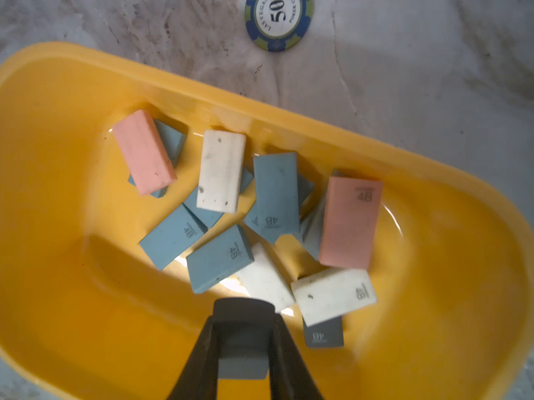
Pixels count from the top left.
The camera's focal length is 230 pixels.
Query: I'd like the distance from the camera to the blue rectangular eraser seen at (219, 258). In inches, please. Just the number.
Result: 5.7
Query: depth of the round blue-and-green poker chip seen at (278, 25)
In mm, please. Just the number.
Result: 134
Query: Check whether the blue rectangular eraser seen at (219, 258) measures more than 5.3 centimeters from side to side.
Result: nope
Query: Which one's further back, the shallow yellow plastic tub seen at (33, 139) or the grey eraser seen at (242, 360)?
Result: shallow yellow plastic tub
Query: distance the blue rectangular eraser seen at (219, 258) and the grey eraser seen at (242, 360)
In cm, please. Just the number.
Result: 6.1
